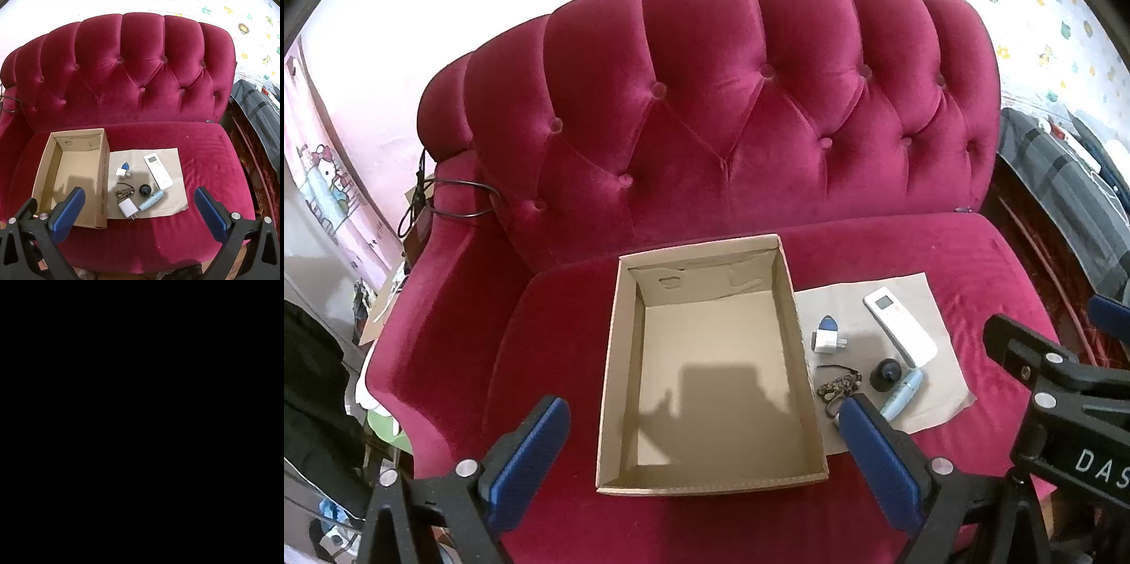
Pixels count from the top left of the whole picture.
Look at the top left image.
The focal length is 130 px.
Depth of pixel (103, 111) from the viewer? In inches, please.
About 22.2 inches.

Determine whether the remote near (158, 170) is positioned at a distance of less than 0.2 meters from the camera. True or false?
False.

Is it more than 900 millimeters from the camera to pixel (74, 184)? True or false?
False.

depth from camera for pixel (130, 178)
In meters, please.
About 0.434 meters.

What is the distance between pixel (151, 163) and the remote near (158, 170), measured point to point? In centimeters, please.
About 3.9 centimeters.

